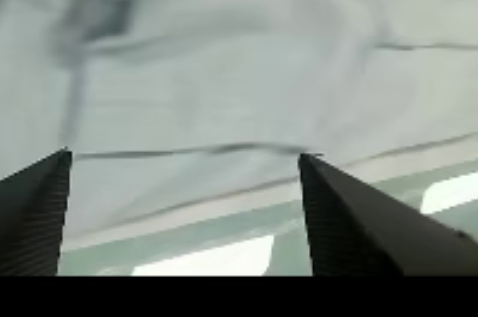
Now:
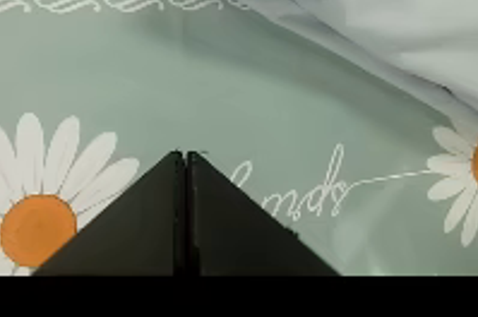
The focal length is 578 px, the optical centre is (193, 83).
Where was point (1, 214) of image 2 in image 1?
out of view
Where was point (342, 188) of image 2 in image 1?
out of view
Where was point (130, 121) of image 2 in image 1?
out of view
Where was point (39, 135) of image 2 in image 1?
out of view
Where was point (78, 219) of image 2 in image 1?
out of view
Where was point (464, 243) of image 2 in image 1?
out of view
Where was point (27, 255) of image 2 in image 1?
out of view
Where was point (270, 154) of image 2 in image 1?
out of view
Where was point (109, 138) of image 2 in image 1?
out of view
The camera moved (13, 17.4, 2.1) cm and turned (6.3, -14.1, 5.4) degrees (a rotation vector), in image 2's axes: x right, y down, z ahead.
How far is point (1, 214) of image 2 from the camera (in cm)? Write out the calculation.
In image 1: out of view, so can't triangulate
Depth ≈ 27.9 cm
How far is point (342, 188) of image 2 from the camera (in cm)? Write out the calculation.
In image 1: out of view, so can't triangulate
Depth ≈ 35.6 cm
